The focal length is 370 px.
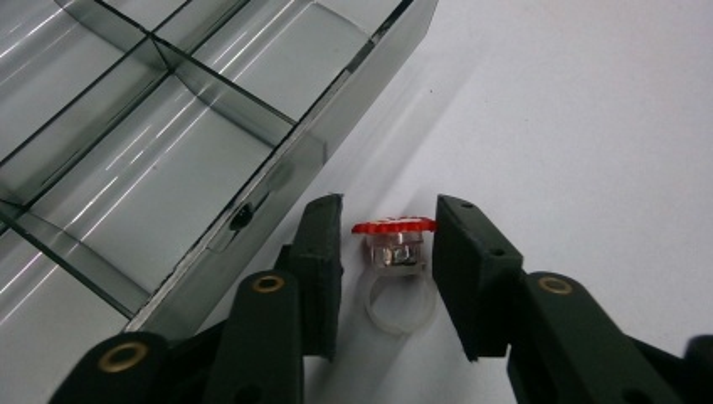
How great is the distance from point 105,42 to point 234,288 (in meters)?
0.105

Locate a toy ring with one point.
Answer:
(397, 260)

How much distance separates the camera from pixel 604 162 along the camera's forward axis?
12.8 centimetres

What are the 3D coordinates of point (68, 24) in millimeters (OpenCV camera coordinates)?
(-104, -64, 130)

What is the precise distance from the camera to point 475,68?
0.451 ft

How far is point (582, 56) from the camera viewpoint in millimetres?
143

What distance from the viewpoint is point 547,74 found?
5.46 inches

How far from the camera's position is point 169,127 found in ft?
0.393

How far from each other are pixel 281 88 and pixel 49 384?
108mm

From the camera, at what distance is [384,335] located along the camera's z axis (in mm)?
104

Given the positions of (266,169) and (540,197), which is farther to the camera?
(540,197)

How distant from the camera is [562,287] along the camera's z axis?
2.60 inches

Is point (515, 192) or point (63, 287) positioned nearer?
point (63, 287)

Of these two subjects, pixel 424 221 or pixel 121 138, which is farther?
pixel 121 138

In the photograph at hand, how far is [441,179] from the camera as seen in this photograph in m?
0.122

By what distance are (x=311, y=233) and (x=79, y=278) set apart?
53 mm

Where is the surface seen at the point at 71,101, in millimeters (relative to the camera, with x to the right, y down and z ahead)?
(-90, -31, 114)
